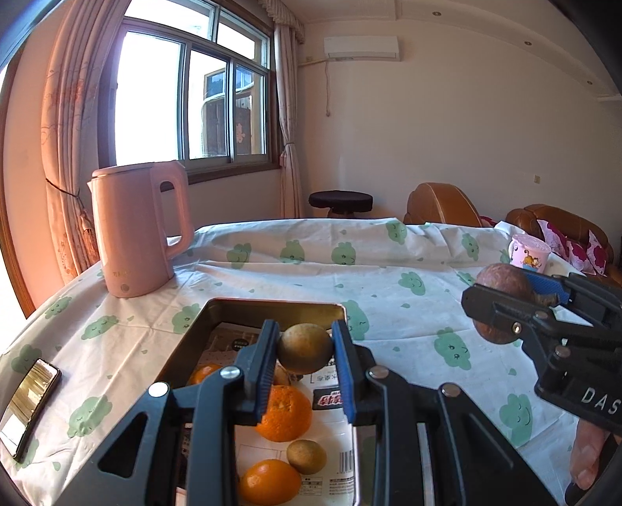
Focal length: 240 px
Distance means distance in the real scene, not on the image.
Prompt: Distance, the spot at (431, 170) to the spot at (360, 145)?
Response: Around 30.7 in.

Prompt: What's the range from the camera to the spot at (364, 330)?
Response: Around 10.3 in.

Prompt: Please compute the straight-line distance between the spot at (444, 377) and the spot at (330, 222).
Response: Around 13.5 in.

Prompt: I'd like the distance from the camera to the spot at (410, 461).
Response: Around 1.5 in.

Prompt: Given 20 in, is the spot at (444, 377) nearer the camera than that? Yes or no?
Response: Yes.

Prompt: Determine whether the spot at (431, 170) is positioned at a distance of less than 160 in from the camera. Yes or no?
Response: Yes.

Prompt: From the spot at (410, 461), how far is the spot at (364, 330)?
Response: Around 9.1 in.

